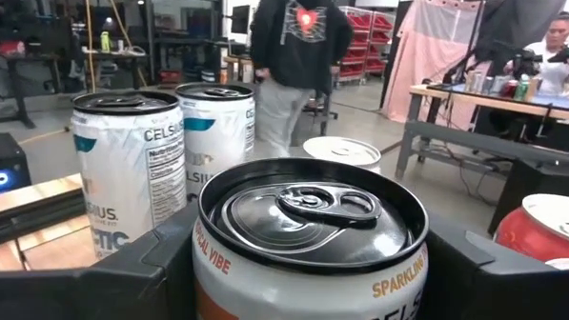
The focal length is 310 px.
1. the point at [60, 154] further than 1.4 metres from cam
Yes.
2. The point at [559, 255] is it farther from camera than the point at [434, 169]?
No.
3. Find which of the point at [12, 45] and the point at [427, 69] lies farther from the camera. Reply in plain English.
Of the point at [12, 45] and the point at [427, 69], the one with the larger depth is the point at [427, 69].
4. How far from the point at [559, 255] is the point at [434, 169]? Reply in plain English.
In the real scene, the point at [434, 169] and the point at [559, 255] are separated by 3.17 metres, point to point.
